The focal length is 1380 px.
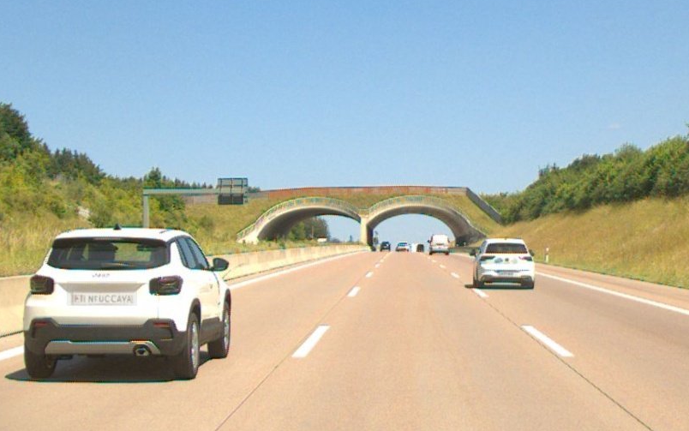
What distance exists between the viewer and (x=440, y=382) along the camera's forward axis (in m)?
14.5

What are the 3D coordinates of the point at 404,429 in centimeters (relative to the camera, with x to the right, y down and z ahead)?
(48, 162, 1100)

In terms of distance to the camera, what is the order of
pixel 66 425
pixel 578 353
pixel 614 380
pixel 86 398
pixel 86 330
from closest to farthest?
pixel 66 425 → pixel 86 330 → pixel 86 398 → pixel 614 380 → pixel 578 353

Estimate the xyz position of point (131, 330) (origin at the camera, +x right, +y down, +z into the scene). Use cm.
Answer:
(-185, 95, 1224)

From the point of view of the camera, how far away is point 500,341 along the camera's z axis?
20124 mm

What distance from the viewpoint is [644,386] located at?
46.5 ft

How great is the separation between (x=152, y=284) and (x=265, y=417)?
176 centimetres

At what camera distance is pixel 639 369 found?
15.9 m

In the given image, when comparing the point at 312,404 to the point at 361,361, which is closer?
the point at 312,404

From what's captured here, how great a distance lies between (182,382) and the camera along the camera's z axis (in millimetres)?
14492

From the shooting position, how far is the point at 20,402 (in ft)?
41.9

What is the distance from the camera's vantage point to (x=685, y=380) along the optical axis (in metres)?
14.6

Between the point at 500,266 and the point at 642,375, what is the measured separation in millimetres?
24130

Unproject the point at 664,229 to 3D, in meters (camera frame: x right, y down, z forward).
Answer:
(17.91, 0.73, 76.59)

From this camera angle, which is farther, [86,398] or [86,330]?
[86,398]

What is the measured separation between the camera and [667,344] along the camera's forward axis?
19.8m

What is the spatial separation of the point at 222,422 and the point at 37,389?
10.5 ft

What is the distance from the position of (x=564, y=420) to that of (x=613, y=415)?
2.03 ft

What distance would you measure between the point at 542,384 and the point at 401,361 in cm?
298

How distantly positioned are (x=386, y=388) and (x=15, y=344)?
3.74 metres

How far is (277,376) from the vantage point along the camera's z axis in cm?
1510

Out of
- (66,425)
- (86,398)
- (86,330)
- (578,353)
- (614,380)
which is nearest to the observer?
(66,425)
